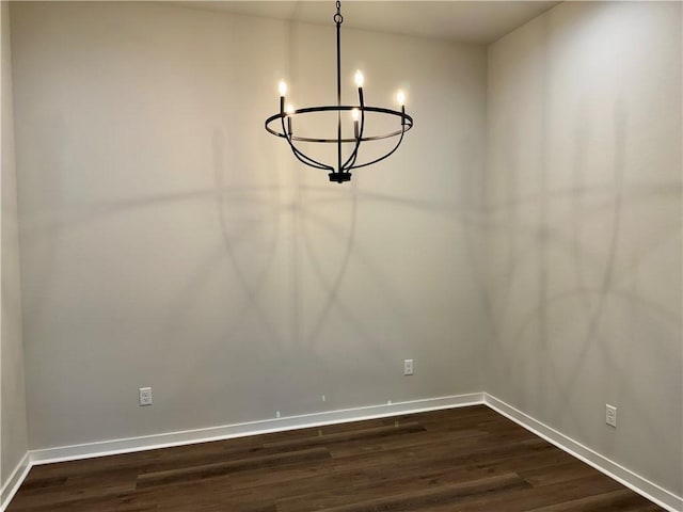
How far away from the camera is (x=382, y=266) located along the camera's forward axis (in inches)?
144

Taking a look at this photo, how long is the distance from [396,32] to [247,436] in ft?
10.4

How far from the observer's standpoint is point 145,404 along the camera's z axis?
10.4 ft

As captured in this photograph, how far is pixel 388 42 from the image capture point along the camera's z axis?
3.57 metres

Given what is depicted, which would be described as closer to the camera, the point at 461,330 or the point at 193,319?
the point at 193,319

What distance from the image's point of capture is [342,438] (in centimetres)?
330

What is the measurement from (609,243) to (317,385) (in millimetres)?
2183

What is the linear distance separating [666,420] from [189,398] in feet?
9.42

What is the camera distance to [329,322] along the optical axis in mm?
3531

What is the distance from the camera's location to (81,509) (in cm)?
251

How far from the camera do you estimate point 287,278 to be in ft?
11.2

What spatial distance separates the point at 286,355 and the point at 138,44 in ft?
7.65

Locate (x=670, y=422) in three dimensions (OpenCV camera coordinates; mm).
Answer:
(1713, 869, 2443)

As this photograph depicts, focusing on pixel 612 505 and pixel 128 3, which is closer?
pixel 612 505

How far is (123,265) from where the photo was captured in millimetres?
3080

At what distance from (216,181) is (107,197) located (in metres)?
0.69

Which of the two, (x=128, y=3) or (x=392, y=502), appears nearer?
(x=392, y=502)

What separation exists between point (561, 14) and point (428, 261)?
1920 mm

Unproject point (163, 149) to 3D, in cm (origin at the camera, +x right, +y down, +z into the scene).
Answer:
(-118, -71, 312)

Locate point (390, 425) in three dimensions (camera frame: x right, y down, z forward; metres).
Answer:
(0.36, 1.27, 3.53)

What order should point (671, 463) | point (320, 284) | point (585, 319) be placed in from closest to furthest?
point (671, 463), point (585, 319), point (320, 284)

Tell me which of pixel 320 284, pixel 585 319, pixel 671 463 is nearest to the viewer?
pixel 671 463

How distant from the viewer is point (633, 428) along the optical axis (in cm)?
265
